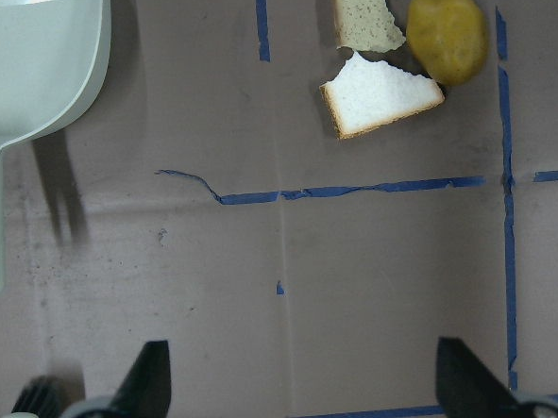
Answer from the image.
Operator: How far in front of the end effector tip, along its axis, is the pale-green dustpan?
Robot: 287 millimetres along the approach axis.
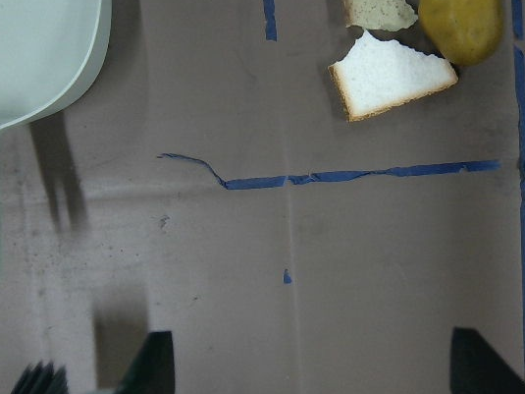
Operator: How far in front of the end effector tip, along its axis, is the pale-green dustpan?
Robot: 286 millimetres along the approach axis.
